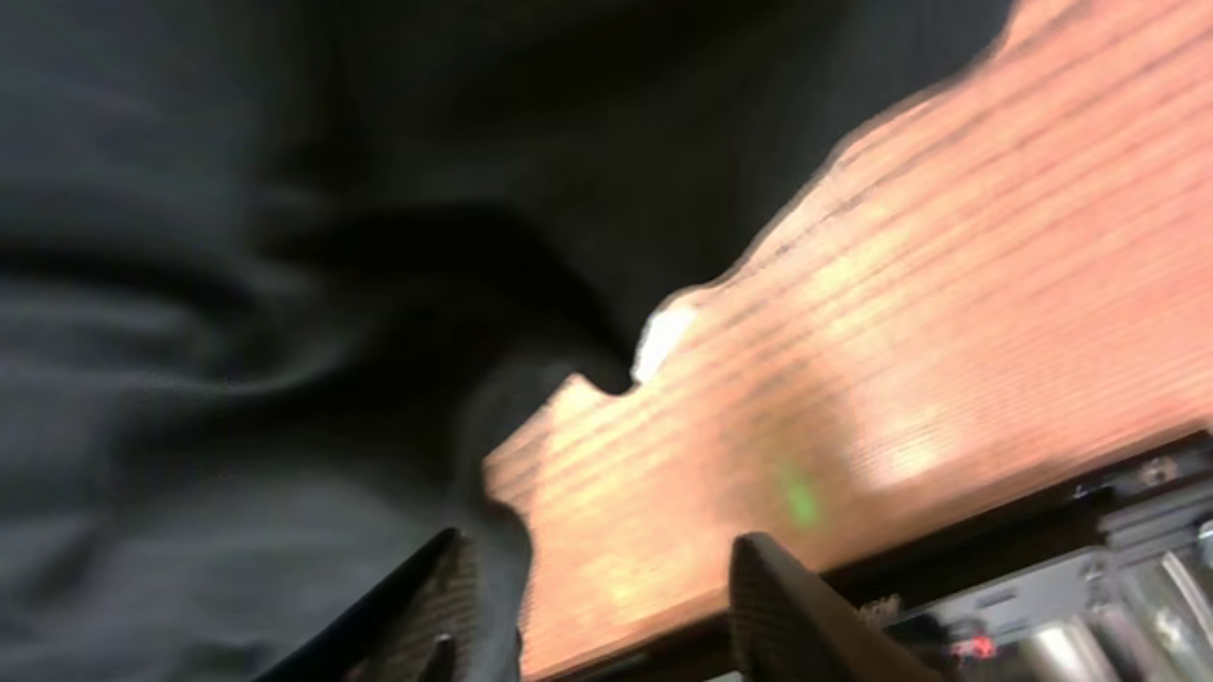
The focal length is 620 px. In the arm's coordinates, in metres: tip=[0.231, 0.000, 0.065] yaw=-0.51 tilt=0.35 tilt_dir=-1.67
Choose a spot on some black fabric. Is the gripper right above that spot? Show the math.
Black fabric: at (364, 205)
Where the gripper would land: (560, 285)
Offset right in the picture ≈ -0.042 m
Offset up in the picture ≈ 0.021 m
Picture right, in the arm's axes = (cos(yaw), sin(yaw)) = (cos(-0.51), sin(-0.51)) = (0.873, -0.488)
Picture up, in the arm's axes = (-sin(yaw), cos(yaw)) = (0.488, 0.873)
Move = offset right · picture right + offset up · picture up = -0.042 · (0.873, -0.488) + 0.021 · (0.488, 0.873) = (-0.026, 0.039) m
Target = tip + move = (0.231, 0.000) + (-0.026, 0.039) = (0.205, 0.039) m
Length of the move = √((-0.026)² + 0.039²) = 0.047 m
Lined up (within 0.02 m)? 0.047 ≥ 0.02, so no
